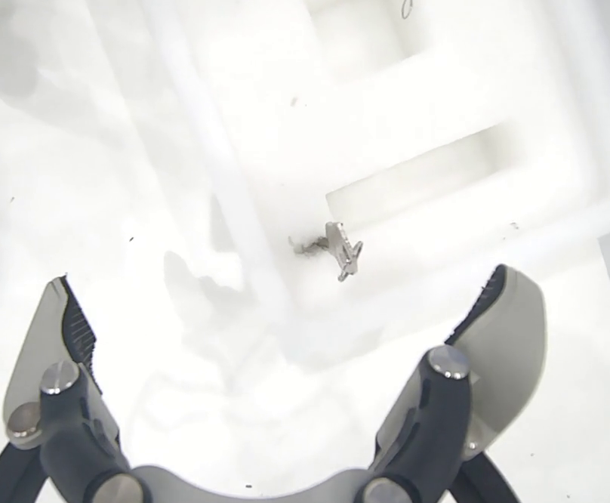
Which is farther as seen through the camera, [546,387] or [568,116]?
[546,387]

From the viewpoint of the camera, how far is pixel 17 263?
0.200m

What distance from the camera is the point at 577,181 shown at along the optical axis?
0.195 m

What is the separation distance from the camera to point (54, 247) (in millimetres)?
202

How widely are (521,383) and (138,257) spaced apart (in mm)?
198

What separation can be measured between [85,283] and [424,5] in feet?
0.803

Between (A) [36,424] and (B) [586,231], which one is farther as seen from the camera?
(B) [586,231]

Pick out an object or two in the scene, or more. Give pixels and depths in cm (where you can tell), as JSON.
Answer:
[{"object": "key", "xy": [345, 248]}, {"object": "white foam tray", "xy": [261, 63], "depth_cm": 17.6}]

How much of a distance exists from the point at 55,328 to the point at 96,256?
0.131m

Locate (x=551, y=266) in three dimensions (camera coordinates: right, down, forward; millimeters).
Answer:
(152, 10, 231)

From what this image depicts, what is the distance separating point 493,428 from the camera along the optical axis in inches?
3.23

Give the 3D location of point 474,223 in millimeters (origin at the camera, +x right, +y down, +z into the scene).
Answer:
(88, -14, 195)

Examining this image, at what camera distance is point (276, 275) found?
179 millimetres

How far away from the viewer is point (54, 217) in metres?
0.200

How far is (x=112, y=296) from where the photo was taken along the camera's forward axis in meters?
0.208

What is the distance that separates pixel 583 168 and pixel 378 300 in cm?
12.9

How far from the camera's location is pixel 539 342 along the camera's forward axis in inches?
3.41

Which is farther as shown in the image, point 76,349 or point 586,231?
point 586,231
